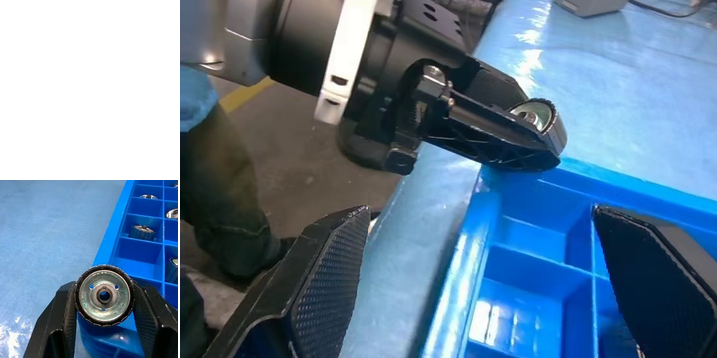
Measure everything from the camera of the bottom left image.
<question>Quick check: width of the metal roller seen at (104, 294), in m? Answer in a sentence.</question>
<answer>The physical width of the metal roller seen at (104, 294) comes out to 0.032 m.</answer>
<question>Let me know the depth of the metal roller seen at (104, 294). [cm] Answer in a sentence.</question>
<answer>The camera sees the metal roller seen at (104, 294) at a depth of 9.2 cm.</answer>
